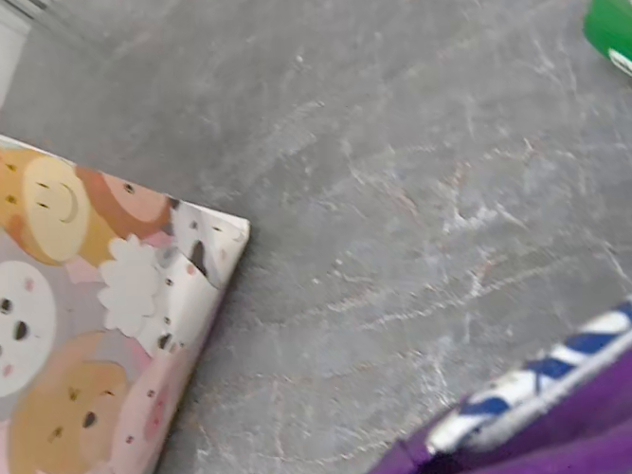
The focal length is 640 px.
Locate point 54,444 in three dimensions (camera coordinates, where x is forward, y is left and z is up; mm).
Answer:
(270, 115, -85)

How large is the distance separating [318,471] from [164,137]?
0.28 metres

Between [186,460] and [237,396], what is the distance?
46 millimetres

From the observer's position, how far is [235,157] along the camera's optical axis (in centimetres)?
41.1

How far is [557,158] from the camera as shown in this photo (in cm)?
26.8

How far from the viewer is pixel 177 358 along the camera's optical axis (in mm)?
322

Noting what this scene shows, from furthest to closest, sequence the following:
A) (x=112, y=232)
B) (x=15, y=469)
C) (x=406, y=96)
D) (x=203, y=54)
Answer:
(x=203, y=54) → (x=406, y=96) → (x=112, y=232) → (x=15, y=469)

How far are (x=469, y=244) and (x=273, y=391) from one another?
4.66 inches

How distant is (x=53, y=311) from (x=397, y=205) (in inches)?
6.41

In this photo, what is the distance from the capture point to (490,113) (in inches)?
11.75

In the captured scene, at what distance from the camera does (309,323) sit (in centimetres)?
32.0

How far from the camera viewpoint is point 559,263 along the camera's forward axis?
0.25 meters

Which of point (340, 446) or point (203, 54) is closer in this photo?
point (340, 446)

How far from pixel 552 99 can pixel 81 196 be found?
20.6 cm

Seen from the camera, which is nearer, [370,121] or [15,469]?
[15,469]

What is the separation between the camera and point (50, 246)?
265 mm

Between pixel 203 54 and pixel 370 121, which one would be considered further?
pixel 203 54

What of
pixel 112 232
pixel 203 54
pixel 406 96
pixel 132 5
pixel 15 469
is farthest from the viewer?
pixel 132 5

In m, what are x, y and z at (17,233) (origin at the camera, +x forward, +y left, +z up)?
(0.256, 0.123, 0.001)

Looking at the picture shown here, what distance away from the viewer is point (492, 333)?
25.8 cm

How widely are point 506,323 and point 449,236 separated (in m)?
0.05

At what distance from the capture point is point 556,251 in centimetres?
25.4

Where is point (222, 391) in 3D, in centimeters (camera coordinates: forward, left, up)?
(34.3, 5.1, -7.9)
